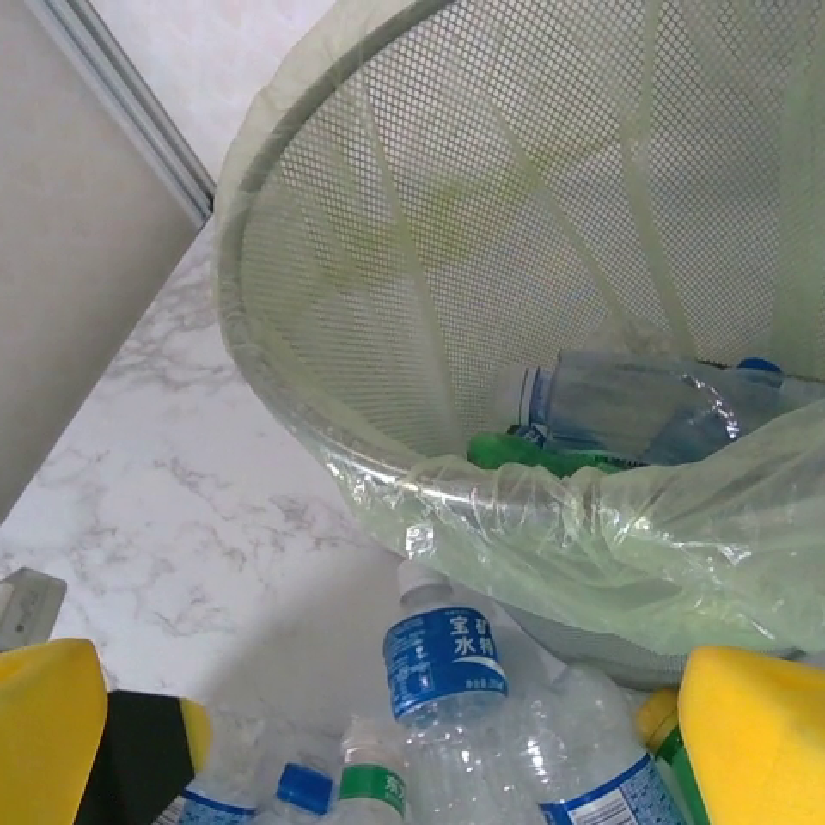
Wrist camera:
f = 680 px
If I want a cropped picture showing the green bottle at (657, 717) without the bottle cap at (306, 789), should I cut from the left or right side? left
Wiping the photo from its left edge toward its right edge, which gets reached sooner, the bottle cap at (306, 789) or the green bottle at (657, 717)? the bottle cap
